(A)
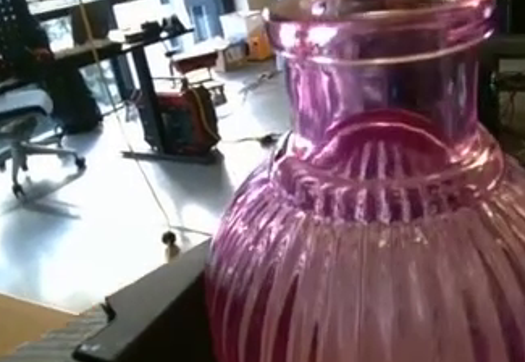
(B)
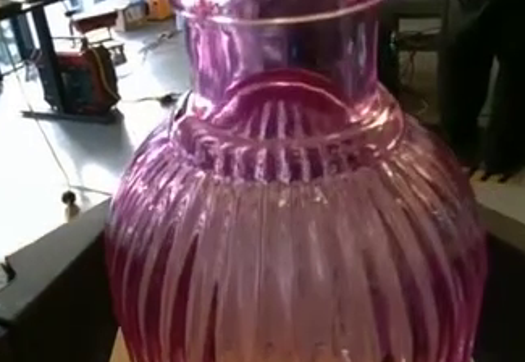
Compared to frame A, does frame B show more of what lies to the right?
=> yes
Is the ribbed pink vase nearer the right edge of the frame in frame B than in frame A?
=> no
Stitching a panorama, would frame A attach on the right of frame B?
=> no
